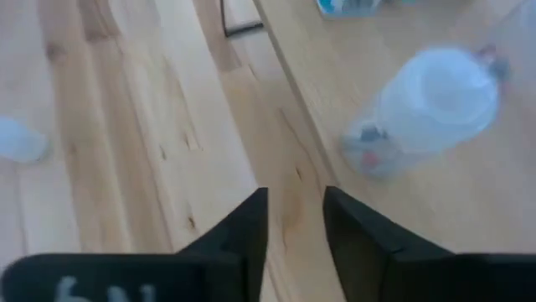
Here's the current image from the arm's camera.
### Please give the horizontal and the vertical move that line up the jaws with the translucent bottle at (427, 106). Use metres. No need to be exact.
Right: 0.05 meters; up: 0.04 meters

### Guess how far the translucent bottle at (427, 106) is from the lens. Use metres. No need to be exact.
Approx. 0.10 meters

